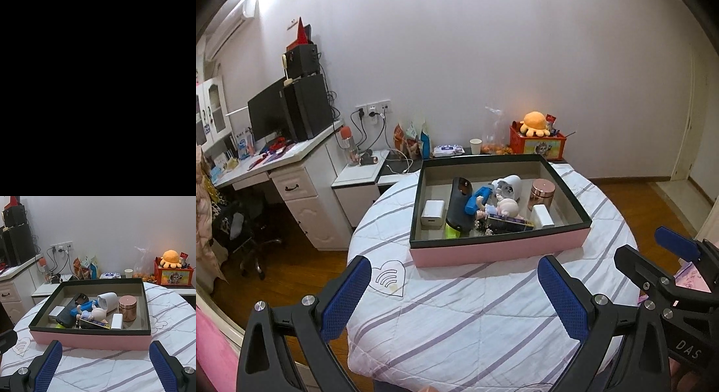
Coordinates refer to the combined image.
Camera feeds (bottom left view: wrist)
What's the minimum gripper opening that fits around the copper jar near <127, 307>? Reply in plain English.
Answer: Just about 4.3 centimeters.
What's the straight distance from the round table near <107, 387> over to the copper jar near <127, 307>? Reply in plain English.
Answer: Approximately 18.8 centimeters.
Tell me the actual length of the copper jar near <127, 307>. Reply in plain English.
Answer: It measures roughly 6.8 centimeters.
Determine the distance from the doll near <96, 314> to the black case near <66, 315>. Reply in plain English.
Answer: It comes to 8.5 centimeters.
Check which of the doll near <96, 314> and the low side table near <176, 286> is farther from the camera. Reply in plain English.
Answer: That would be the low side table.
